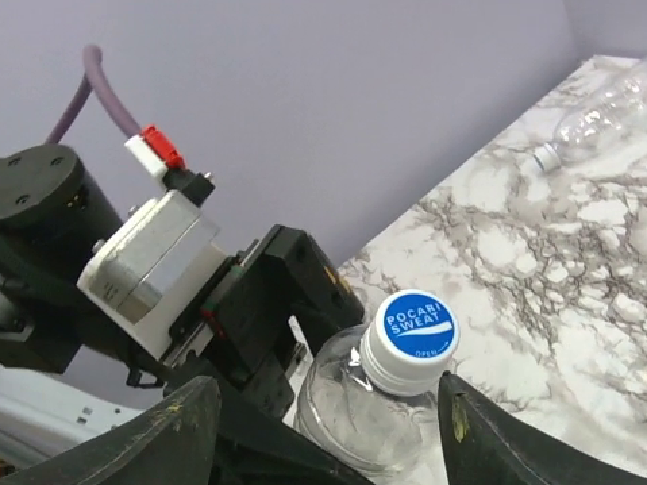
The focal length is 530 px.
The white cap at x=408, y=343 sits 38mm from the gripper's fingertips.
